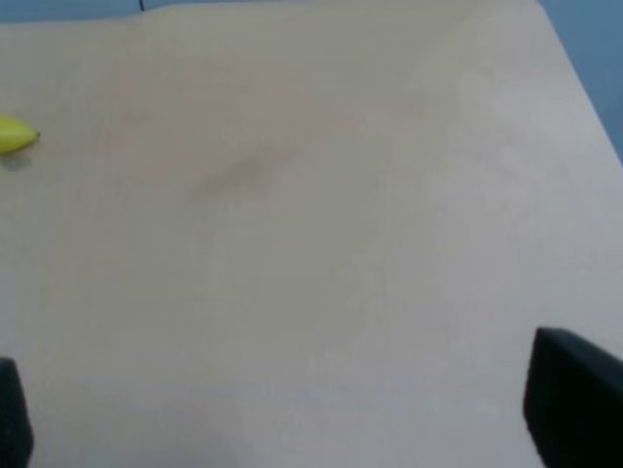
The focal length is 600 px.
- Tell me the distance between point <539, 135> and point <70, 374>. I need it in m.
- That's roughly 0.412 metres.
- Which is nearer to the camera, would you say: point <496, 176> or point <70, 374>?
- The nearer one is point <70, 374>.
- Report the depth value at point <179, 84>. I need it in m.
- It's roughly 0.538 metres from the lens.
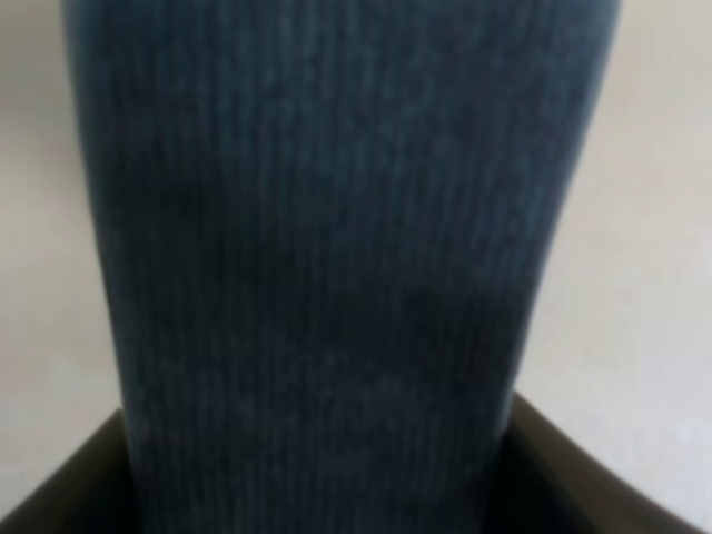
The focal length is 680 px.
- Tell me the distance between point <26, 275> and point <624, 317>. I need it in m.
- That's roughly 0.193 metres.
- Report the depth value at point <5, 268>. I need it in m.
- It's roughly 0.215 metres from the lens.
